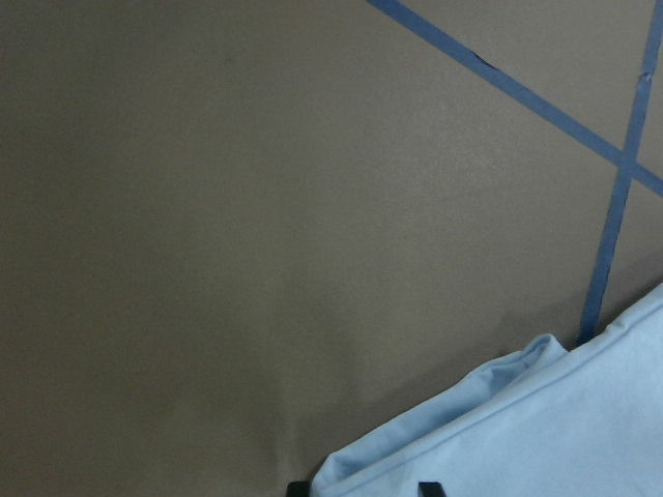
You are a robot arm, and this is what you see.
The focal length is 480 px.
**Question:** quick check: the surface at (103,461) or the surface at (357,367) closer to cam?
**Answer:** the surface at (103,461)

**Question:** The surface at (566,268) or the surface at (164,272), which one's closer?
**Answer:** the surface at (164,272)

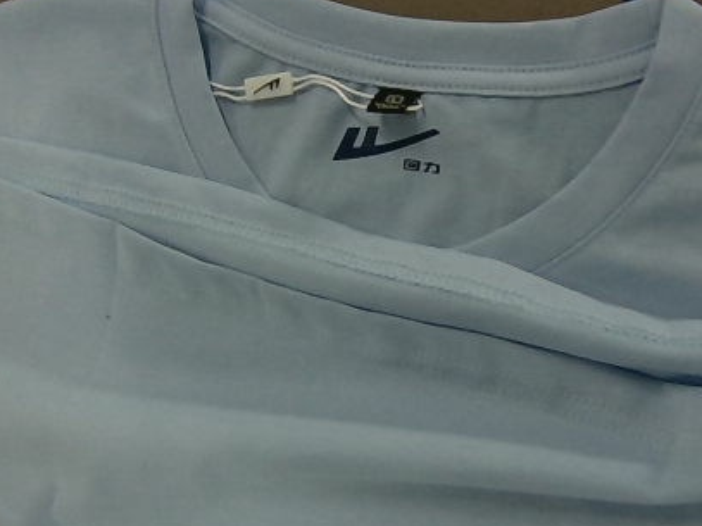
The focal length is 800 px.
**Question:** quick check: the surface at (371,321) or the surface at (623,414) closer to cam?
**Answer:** the surface at (623,414)

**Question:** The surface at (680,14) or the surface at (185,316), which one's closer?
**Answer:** the surface at (680,14)

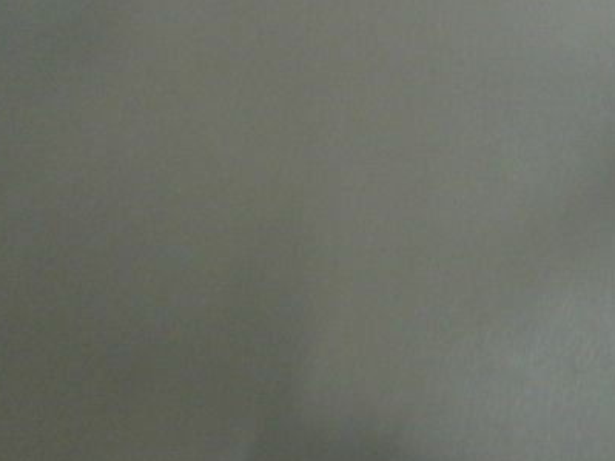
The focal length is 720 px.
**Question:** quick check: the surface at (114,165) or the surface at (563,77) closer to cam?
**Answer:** the surface at (114,165)

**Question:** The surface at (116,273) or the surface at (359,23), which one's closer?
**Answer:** the surface at (116,273)

